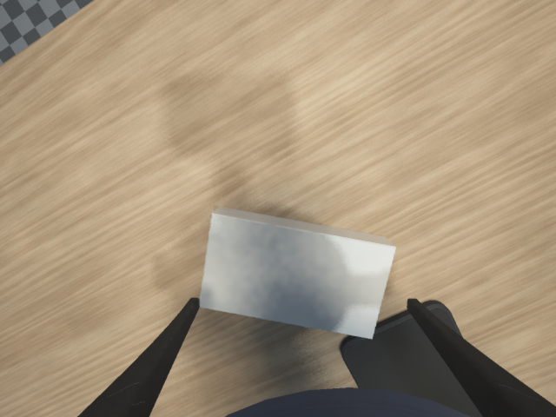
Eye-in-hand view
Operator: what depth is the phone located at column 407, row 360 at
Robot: about 18.3 cm
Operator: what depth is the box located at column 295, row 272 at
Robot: about 16.2 cm
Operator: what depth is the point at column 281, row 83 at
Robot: about 16.5 cm
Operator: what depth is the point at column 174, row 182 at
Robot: about 17.8 cm
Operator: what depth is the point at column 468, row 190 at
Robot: about 17.2 cm
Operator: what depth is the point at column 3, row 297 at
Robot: about 19.5 cm
